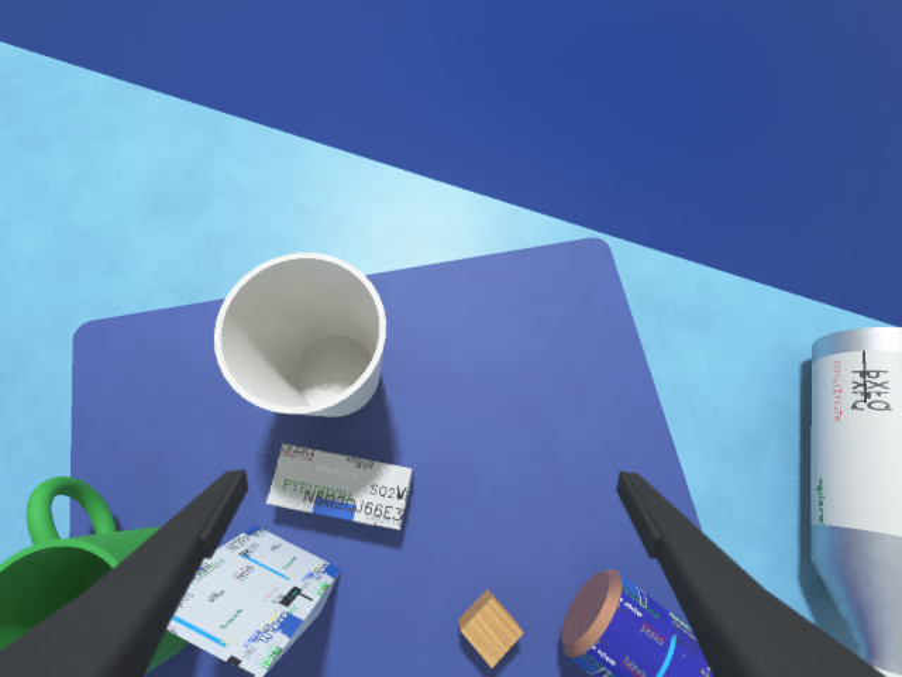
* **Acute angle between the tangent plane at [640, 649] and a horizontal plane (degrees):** 0
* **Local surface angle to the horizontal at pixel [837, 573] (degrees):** 83
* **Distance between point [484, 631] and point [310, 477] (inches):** 5.2
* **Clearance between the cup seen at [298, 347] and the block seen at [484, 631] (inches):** 5.3
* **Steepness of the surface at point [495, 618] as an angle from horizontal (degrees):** 0
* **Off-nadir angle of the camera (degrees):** 17
